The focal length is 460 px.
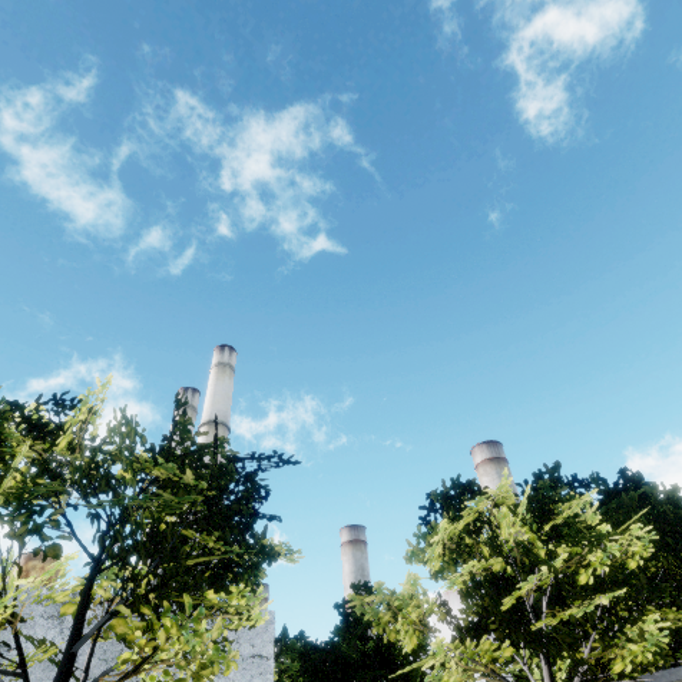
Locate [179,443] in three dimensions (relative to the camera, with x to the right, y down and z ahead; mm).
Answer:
(-3445, 2348, 10062)

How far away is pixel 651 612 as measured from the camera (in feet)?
25.2

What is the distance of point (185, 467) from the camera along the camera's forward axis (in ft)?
31.9

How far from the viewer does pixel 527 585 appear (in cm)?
773

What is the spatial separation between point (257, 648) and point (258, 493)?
1001 cm

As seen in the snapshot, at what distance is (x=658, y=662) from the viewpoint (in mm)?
7189

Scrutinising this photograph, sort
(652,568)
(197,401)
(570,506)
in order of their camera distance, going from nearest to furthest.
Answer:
(570,506) → (652,568) → (197,401)

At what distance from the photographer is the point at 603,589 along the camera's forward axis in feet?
24.5

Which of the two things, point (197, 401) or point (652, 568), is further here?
point (197, 401)

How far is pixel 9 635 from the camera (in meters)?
12.5

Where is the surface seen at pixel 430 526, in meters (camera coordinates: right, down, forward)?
(2.22, 4.69, 10.72)

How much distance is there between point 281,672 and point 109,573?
21602 mm

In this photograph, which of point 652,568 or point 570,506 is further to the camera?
point 652,568

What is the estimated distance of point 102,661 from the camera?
1329 centimetres

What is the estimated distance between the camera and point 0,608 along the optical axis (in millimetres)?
6631

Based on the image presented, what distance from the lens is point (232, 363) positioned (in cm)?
4106

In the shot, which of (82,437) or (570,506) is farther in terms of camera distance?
(82,437)

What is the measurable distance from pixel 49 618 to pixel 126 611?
23.5 ft

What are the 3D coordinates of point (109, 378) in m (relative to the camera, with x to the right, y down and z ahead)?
(-5.09, 1.00, 10.63)

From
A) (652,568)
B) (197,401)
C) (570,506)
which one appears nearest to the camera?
(570,506)

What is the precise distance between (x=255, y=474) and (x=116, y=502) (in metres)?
2.76

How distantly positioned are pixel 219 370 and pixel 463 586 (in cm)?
3312

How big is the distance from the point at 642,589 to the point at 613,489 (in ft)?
26.7
